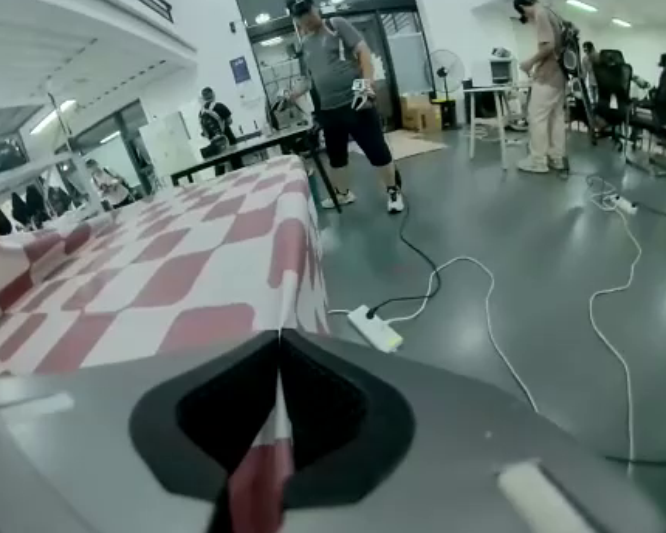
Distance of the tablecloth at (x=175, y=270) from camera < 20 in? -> Yes
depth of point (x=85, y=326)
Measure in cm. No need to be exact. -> 15 cm
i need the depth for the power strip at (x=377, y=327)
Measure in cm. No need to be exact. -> 95 cm
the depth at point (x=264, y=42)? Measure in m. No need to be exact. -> 2.92 m
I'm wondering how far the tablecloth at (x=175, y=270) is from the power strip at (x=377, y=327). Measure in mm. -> 844 mm
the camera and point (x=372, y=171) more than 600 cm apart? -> No
